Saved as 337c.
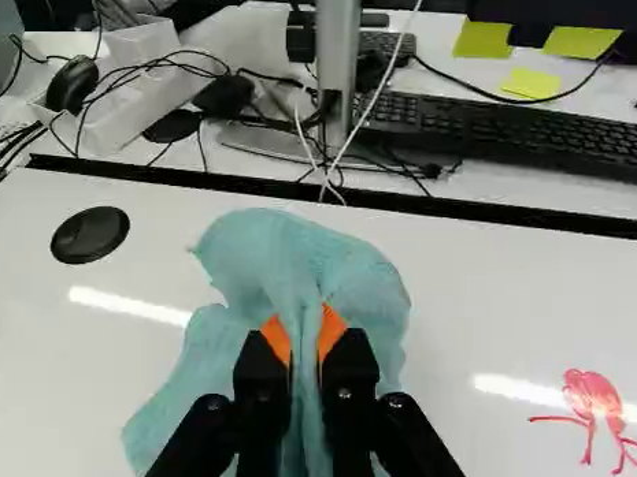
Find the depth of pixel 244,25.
around 52.6 centimetres
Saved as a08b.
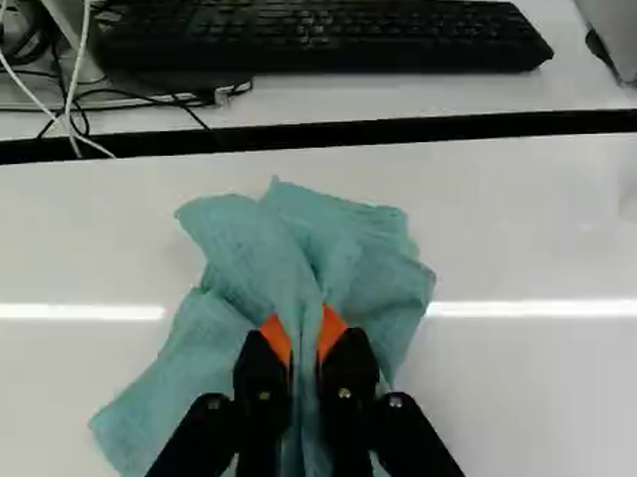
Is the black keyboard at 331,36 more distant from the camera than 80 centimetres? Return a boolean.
false
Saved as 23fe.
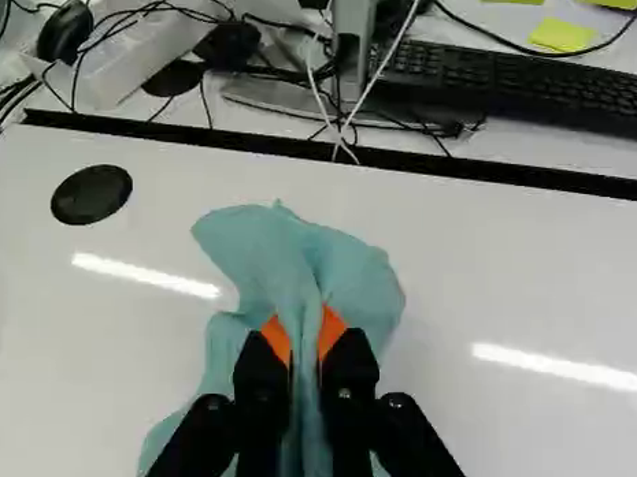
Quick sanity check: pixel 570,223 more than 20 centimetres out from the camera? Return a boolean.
true
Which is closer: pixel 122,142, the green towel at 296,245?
the green towel at 296,245
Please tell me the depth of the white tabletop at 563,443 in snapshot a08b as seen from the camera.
around 18.0 centimetres
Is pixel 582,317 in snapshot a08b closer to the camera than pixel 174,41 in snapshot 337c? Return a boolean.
true
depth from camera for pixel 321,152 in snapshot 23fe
around 40.9 centimetres
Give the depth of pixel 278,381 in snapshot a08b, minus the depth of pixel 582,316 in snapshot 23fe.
-17.1 centimetres
